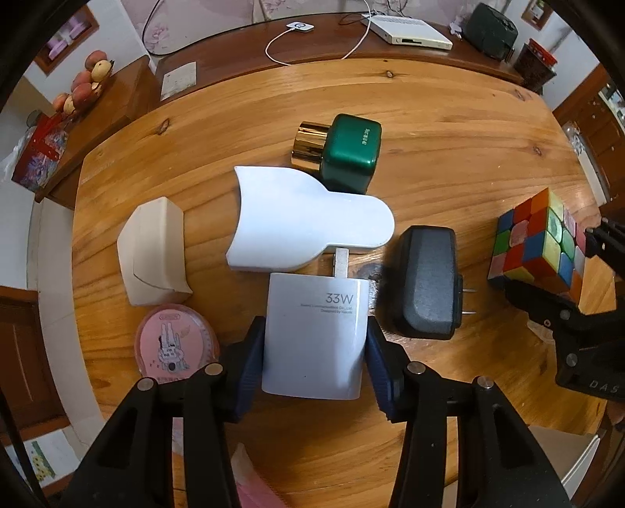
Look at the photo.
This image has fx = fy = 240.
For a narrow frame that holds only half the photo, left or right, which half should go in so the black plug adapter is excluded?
left

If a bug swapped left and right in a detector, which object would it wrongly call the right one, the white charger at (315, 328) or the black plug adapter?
the white charger

